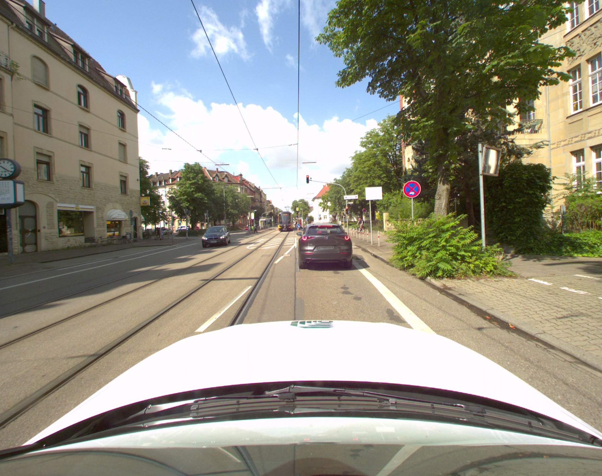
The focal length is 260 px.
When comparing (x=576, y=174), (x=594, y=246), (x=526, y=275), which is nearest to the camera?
(x=526, y=275)

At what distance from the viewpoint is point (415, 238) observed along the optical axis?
8.09 m

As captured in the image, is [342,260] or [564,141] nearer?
[342,260]

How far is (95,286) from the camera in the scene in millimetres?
7470

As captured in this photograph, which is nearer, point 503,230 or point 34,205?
point 503,230

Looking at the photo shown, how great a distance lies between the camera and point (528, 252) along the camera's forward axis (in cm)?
892

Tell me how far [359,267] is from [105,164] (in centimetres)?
2801

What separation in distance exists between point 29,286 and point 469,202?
1762 centimetres

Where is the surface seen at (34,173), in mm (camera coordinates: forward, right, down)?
(18668, -18658, -4506)

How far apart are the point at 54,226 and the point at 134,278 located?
1807 centimetres

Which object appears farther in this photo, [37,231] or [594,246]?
[37,231]

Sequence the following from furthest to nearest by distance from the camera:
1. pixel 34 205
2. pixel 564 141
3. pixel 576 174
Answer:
pixel 34 205 > pixel 576 174 > pixel 564 141

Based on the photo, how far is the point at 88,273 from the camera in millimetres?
10425

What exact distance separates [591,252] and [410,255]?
19.3 feet

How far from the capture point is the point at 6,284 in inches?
360

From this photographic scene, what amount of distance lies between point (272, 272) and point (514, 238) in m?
8.53

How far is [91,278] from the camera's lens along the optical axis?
8.99 m

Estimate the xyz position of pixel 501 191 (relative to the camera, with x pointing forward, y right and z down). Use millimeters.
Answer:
(8772, 6953, -1590)

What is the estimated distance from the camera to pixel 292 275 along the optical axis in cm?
801

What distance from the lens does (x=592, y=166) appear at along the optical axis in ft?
45.2

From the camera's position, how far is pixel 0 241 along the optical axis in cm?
1700

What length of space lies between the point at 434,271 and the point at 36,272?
1596 centimetres

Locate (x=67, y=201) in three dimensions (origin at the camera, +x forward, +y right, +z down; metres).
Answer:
(21.39, -18.64, -2.96)
